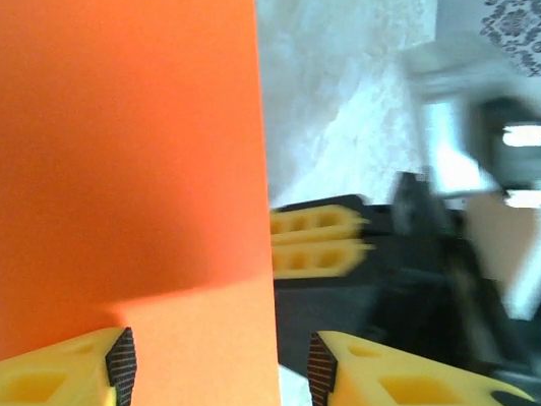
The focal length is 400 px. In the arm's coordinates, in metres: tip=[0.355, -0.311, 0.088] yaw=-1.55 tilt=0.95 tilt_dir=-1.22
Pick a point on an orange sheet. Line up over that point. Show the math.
Orange sheet: pixel (84, 189)
Where the gripper would land: (179, 331)
Error right in the image ≈ -0.018 m
Error up in the image ≈ 0.037 m
Image right, in the arm's axes = (cos(yaw), sin(yaw)) = (cos(-1.55), sin(-1.55)) = (0.021, -1.000)
Image up, in the arm's axes = (-sin(yaw), cos(yaw)) = (1.000, 0.021)
Move = error right × image right + error up × image up = -0.018 × (0.021, -1.000) + 0.037 × (1.000, 0.021) = (0.037, 0.019) m
Target = tip + move = (0.355, -0.311) + (0.037, 0.019) = (0.392, -0.292) m
Distance to move = √(0.037² + 0.019²) = 0.042 m
Already lined up (within 0.02 m)? 0.042 ≥ 0.02, so no
